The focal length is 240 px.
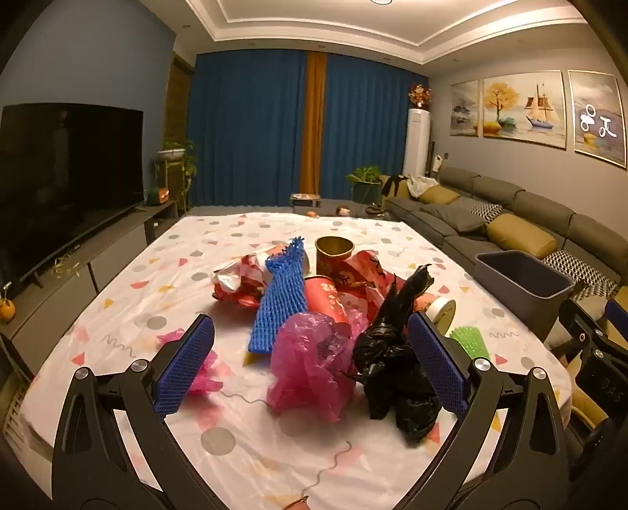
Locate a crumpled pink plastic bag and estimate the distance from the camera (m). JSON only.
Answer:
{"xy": [310, 361], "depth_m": 0.167}

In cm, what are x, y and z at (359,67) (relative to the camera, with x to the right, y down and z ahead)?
(71.4, -268.2, 271.5)

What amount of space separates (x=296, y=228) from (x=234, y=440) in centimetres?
56.2

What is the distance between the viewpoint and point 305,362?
170mm

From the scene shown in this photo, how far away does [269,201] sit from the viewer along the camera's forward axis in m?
3.355

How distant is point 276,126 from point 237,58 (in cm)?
129.1

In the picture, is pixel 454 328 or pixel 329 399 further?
pixel 454 328

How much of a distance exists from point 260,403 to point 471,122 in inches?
130.41

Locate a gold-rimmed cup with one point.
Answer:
[334,255]

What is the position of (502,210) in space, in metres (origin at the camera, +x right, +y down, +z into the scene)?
(1.729, -0.354, 1.629)

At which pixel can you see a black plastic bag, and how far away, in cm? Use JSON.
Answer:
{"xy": [393, 365], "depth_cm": 19.0}

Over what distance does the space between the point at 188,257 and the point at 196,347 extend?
436 millimetres

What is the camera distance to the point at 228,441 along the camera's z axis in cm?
15.2

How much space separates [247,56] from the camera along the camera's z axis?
8.165 feet

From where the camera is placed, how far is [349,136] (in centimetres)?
313.7

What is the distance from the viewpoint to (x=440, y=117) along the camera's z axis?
276.3cm

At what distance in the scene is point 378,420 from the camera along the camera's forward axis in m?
0.183

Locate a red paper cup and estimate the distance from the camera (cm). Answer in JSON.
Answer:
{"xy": [328, 298], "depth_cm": 28.4}

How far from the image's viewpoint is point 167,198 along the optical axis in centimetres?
188.9

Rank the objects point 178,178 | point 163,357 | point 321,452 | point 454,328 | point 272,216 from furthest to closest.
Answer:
point 178,178
point 272,216
point 454,328
point 321,452
point 163,357

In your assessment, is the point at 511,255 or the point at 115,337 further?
the point at 511,255

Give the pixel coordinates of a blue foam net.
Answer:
(281,298)

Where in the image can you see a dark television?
(67, 177)
